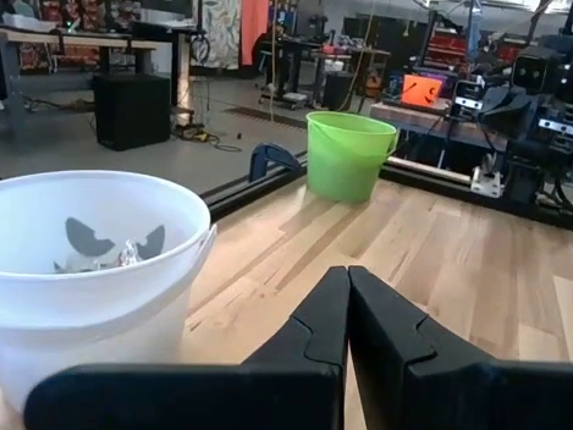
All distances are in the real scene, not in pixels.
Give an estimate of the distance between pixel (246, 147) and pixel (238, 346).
About 3874 millimetres
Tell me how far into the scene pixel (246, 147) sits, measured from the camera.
About 4090 millimetres
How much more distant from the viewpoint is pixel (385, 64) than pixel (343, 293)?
About 4882 millimetres
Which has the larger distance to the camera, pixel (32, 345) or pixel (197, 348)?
Pixel (197, 348)
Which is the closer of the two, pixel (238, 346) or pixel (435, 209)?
Pixel (238, 346)
